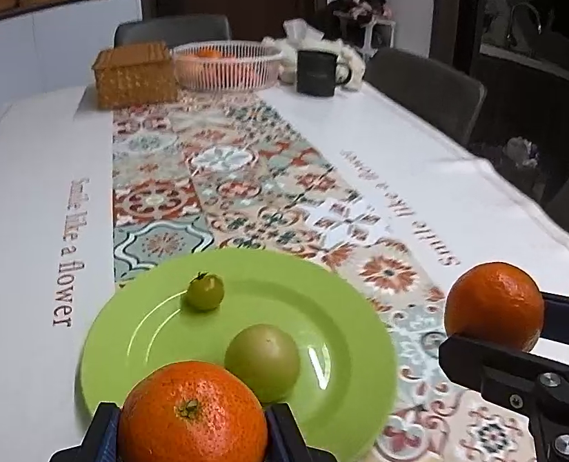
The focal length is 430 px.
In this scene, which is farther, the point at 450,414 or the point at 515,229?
the point at 515,229

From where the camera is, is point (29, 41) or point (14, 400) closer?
point (14, 400)

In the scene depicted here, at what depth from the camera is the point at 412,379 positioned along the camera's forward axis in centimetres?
29.2

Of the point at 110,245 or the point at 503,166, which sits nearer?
the point at 110,245

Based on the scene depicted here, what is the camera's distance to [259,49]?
97.5 centimetres

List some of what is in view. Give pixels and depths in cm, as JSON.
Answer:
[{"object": "patterned table runner", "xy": [198, 169], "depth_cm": 54.3}, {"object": "mid-frame lime-green plate", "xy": [363, 389], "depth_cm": 26.3}]

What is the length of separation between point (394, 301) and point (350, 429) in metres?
0.149

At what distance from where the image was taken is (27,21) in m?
1.391

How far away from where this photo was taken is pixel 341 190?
0.520 metres

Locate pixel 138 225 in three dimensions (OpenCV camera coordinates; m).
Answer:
(-0.151, -0.008, 0.427)

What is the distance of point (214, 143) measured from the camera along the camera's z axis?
0.619 m

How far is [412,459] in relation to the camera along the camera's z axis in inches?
9.35

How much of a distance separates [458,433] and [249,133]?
0.529m

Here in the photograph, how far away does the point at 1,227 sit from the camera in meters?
0.416

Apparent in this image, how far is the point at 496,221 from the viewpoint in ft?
1.669

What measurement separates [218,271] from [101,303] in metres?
0.103

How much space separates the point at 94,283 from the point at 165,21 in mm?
1132

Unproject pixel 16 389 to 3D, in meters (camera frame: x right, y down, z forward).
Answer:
(-0.191, 0.111, 0.245)
